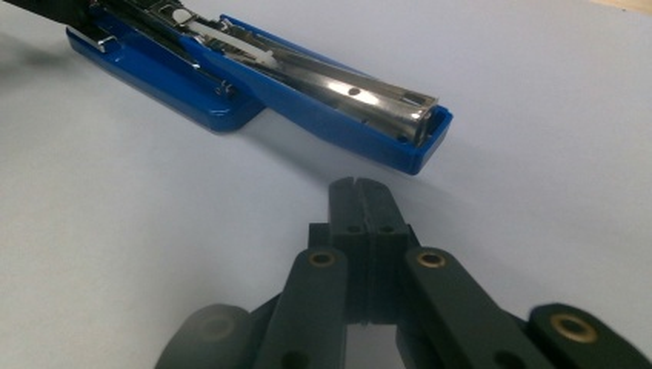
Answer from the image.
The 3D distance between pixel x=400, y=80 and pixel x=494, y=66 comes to 0.05 m.
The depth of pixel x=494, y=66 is 0.18 m.
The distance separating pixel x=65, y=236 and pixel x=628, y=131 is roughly 0.24 m.
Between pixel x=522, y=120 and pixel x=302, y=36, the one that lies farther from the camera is pixel x=302, y=36.
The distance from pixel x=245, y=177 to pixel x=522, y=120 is 0.13 m.
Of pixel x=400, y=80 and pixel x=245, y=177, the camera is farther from pixel x=400, y=80.
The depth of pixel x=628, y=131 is 0.15 m.
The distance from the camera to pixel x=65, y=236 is 0.12 m.
